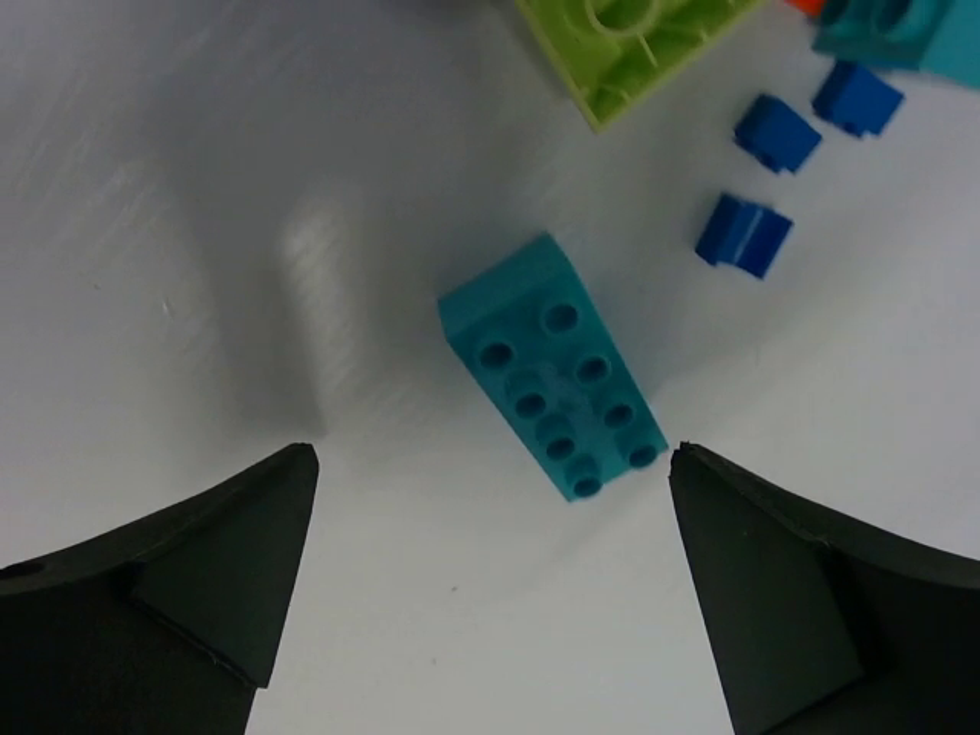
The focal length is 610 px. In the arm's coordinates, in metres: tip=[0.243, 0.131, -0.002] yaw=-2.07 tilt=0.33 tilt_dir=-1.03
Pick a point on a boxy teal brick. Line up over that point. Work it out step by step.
Boxy teal brick: at (522, 325)
Spot straight below the gripper: (476, 411)
Gap right in the picture ≈ 0.008 m
Gap up in the picture ≈ 0.037 m
Picture right, in the arm's axes = (cos(yaw), sin(yaw)) = (cos(-2.07), sin(-2.07)) = (-0.479, -0.878)
Picture up, in the arm's axes = (-sin(yaw), cos(yaw)) = (0.878, -0.479)
Move = gap right · picture right + gap up · picture up = 0.008 · (-0.479, -0.878) + 0.037 · (0.878, -0.479) = (0.029, -0.025) m
Goal = tip + move = (0.243, 0.131) + (0.029, -0.025) = (0.272, 0.106) m
Length of the move = √(0.029² + (-0.025)²) = 0.038 m
Already lined up (within 0.02 m)? 0.038 ≥ 0.02, so no
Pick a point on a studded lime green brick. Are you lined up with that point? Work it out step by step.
Studded lime green brick: at (614, 49)
Spot straight below the gripper: (476, 411)
Gap right in the picture ≈ 0.023 m
Gap up in the picture ≈ 0.090 m
Picture right, in the arm's axes = (cos(yaw), sin(yaw)) = (cos(-2.07), sin(-2.07)) = (-0.479, -0.878)
Picture up, in the arm's axes = (-sin(yaw), cos(yaw)) = (0.878, -0.479)
Move = gap right · picture right + gap up · picture up = 0.023 · (-0.479, -0.878) + 0.090 · (0.878, -0.479) = (0.068, -0.063) m
Goal = tip + move = (0.243, 0.131) + (0.068, -0.063) = (0.311, 0.068) m
Length of the move = √(0.068² + (-0.063)²) = 0.093 m
Lined up (within 0.02 m)? 0.093 ≥ 0.02, so no
